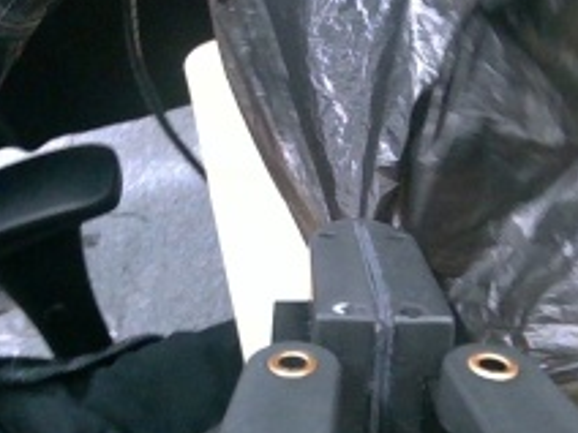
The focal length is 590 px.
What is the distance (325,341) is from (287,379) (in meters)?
0.01

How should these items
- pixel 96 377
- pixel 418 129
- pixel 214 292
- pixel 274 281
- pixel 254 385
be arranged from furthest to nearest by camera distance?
pixel 214 292 > pixel 96 377 > pixel 274 281 > pixel 418 129 > pixel 254 385

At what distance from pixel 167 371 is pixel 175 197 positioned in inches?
42.05

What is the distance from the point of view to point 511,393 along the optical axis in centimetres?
6.6

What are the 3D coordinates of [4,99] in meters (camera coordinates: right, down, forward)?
(-0.644, -0.265, 1.346)

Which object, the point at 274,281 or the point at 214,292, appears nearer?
the point at 274,281

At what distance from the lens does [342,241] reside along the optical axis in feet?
0.36

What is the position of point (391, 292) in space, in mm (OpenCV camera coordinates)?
(15, 11, 87)

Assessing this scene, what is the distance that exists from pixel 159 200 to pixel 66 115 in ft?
0.96

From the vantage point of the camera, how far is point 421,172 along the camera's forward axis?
140 millimetres

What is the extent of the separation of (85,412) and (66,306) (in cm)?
18.6

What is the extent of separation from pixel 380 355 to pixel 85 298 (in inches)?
22.18

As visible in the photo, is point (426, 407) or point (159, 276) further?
point (159, 276)

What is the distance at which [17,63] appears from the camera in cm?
128.8

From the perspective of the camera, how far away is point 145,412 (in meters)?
0.42

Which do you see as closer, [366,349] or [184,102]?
[366,349]

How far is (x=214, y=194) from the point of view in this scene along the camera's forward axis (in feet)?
1.40

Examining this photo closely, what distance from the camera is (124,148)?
1674mm

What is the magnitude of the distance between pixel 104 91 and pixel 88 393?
1054mm

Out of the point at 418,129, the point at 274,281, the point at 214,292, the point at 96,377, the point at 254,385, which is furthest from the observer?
the point at 214,292

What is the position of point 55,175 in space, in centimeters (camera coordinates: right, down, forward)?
(-19.7, -3.4, 50.2)

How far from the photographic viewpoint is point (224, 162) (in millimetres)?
446

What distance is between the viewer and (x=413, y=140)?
0.473 feet
